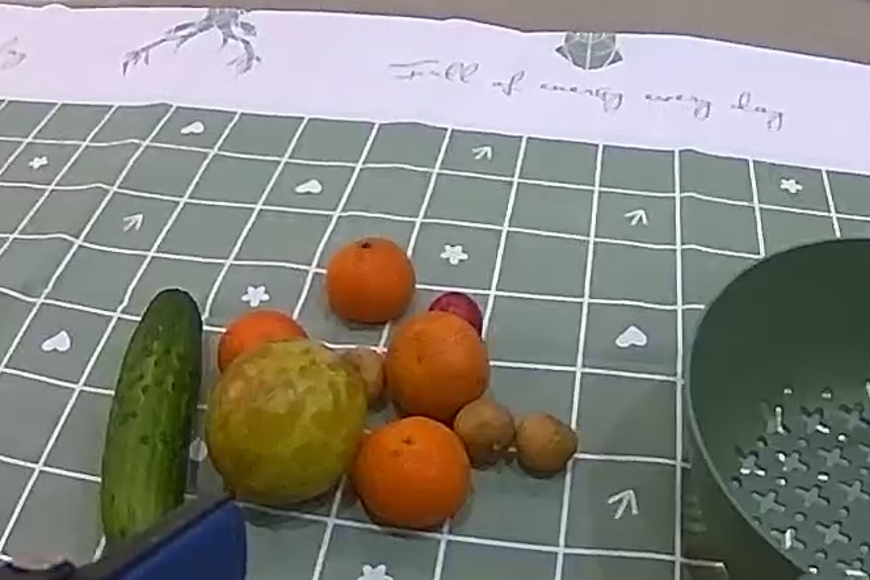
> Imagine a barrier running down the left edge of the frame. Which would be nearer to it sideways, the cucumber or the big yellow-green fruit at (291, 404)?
The cucumber.
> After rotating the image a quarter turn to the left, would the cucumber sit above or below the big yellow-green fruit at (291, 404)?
Below.
